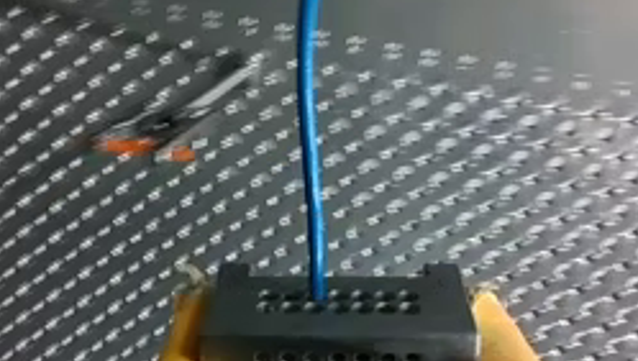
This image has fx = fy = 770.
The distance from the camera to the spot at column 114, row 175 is forty-six centimetres.
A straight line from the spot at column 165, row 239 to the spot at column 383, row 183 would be fourteen centimetres long.
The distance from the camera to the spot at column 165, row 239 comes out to forty-seven centimetres.
